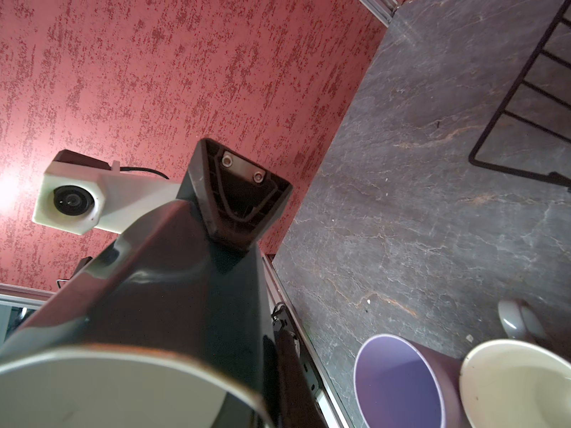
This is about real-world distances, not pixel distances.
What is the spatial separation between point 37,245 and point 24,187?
0.145m

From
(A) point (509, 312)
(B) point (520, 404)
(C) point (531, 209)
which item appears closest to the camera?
(A) point (509, 312)

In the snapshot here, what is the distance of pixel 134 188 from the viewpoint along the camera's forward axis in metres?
0.200

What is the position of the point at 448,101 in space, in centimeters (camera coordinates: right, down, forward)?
(26.6, -17.4, 41.9)

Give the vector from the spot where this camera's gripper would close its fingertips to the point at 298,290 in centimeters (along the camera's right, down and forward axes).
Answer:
(3.9, 12.6, 49.9)

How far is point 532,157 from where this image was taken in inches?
12.11

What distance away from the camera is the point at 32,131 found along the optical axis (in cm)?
47.4

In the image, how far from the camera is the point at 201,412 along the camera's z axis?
64mm

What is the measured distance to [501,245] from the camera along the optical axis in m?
0.307

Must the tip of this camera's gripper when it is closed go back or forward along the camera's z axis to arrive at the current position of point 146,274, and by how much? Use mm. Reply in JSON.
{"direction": "back", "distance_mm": 28}

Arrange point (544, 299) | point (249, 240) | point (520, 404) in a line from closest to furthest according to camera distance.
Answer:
point (249, 240) → point (520, 404) → point (544, 299)

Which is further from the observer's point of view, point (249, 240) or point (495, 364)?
point (495, 364)

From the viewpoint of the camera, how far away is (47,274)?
58.6 cm

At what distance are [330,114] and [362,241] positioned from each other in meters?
0.398

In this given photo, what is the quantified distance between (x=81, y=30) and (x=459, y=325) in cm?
80.3

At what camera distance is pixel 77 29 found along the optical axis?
44.5 cm

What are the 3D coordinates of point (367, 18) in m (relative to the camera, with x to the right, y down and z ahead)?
(0.216, -0.489, 0.652)

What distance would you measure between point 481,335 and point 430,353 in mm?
108

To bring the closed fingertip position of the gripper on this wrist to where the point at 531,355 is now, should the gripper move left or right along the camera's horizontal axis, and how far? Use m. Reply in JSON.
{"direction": "right", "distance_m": 0.194}

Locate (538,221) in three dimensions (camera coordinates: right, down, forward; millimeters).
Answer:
(273, 7, 288)

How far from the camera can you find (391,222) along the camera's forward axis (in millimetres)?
439

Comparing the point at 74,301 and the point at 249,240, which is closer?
the point at 74,301

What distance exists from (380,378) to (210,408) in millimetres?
273

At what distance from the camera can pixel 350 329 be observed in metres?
0.443

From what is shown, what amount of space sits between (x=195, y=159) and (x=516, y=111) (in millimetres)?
412

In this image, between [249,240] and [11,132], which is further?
[11,132]

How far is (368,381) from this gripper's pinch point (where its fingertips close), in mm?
231
